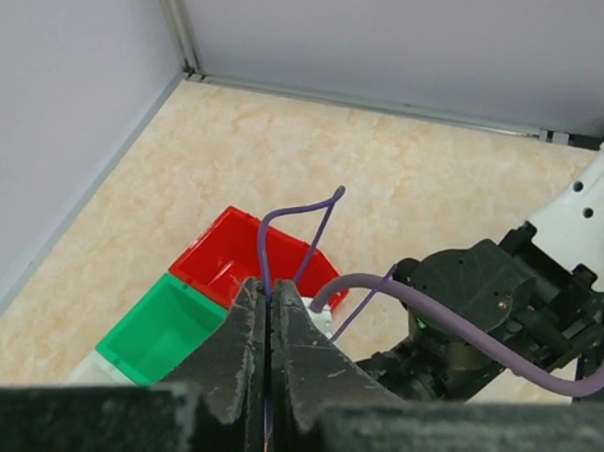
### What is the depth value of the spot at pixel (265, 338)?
roughly 102 millimeters

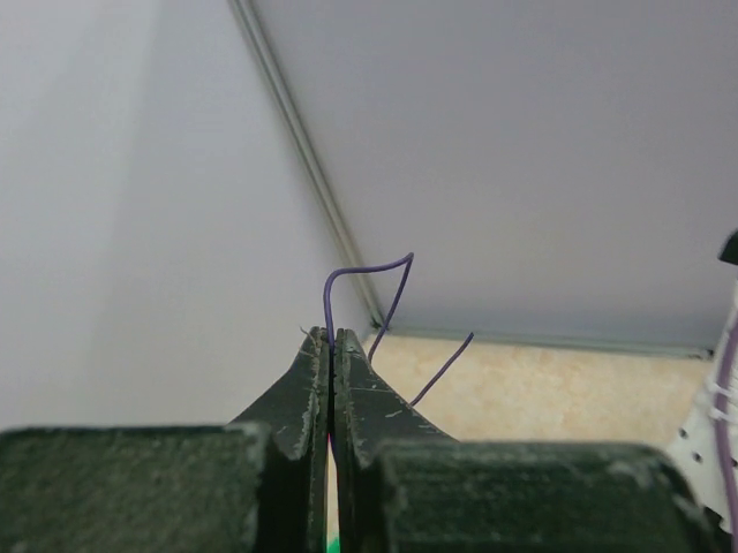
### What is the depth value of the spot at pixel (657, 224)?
roughly 788 millimeters

